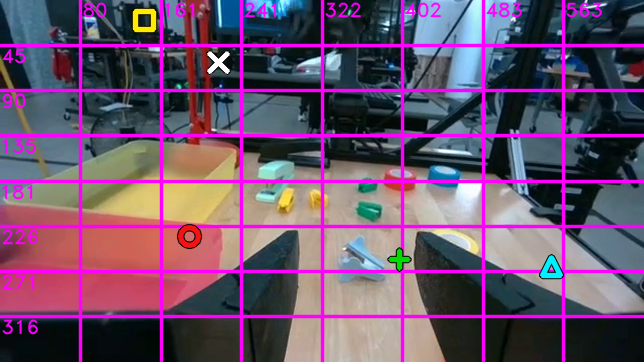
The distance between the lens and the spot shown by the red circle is thirteen inches.
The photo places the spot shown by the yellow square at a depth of one hundred sixty-five inches.
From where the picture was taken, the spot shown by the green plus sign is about sixteen inches away.
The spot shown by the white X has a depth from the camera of forty-four inches.
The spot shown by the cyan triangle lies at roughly seventeen inches from the camera.
